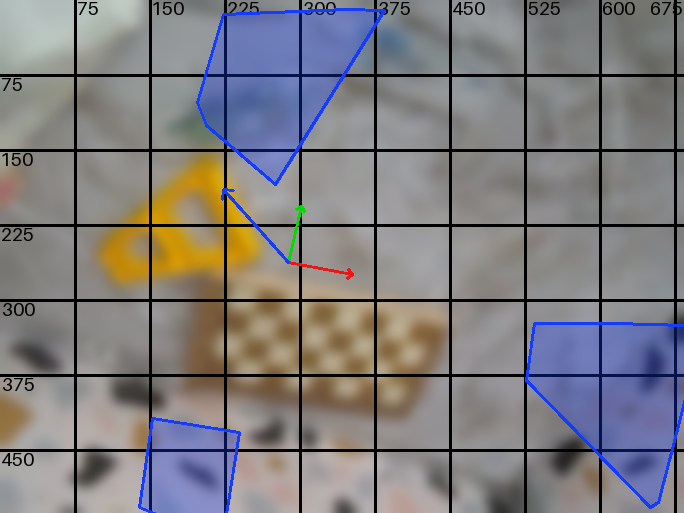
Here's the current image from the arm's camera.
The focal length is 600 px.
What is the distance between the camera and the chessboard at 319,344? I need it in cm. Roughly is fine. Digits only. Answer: 57
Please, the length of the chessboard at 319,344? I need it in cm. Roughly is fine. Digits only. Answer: 24
